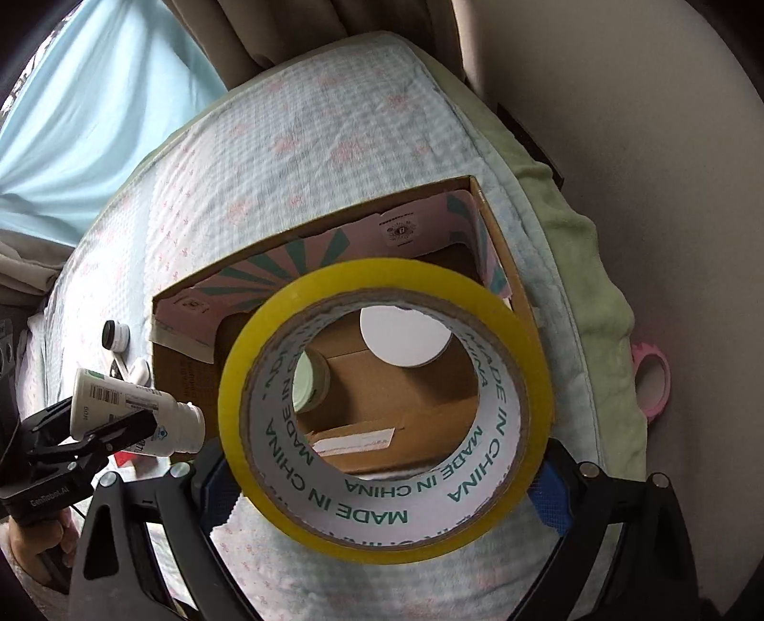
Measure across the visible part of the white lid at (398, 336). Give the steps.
Real size ≈ 6.3 cm
Edges: (360, 330), (446, 345)
Size in pixels = √((446 − 360)² + (345 − 330)²) = 87 px
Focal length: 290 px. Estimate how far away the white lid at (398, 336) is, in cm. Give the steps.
Depth = focal length × real size ÷ size in pixels = 290 × 6.3 ÷ 87 = 21.0 cm
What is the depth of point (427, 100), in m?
0.300
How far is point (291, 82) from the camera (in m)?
0.371
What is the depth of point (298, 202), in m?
0.316
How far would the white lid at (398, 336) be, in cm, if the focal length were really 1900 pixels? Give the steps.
Depth = focal length × real size ÷ size in pixels = 1900 × 6.3 ÷ 87 = 137.6 cm
